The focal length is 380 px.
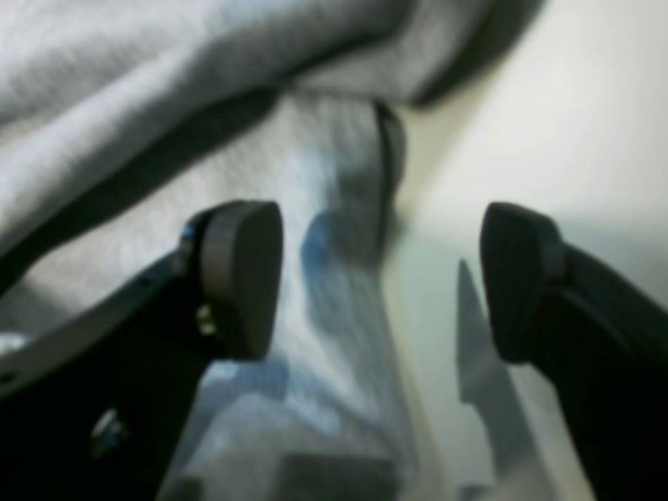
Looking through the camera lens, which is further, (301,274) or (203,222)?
(301,274)

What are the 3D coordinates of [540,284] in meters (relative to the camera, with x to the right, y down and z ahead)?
(0.040, 0.007, 0.070)

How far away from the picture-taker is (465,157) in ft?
0.460

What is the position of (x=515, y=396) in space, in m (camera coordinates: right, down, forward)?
(0.066, 0.053, 0.132)

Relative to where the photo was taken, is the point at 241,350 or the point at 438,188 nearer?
the point at 241,350

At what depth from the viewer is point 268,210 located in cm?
9.7

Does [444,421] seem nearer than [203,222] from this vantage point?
No

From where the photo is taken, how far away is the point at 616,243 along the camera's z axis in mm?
125

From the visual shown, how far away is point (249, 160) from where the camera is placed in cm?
14.8

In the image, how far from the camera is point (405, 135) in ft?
0.481

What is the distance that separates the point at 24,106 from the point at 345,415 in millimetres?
194

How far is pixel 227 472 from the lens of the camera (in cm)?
14.9

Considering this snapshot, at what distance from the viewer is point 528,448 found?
0.130 m

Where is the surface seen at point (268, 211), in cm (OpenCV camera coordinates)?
(-1.6, -1.0, 9.7)

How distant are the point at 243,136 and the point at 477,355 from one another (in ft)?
0.399

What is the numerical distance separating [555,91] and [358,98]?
74 mm

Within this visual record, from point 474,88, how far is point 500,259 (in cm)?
8.4

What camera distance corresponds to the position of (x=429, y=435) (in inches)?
5.53

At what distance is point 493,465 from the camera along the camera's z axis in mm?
134

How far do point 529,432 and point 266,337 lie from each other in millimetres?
103

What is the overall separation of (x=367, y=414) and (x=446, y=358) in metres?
0.036
